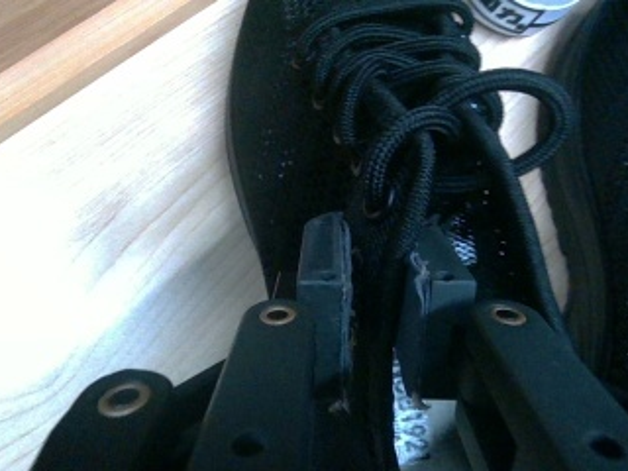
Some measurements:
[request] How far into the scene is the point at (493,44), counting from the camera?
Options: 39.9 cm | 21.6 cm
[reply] 21.6 cm
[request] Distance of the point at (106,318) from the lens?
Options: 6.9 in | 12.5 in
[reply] 6.9 in
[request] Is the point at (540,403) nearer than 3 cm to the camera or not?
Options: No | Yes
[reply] No
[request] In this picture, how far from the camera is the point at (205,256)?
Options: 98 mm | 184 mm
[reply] 184 mm
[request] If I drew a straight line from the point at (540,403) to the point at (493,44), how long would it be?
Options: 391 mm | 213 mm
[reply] 213 mm
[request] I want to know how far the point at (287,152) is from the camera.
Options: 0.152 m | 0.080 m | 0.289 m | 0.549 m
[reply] 0.152 m
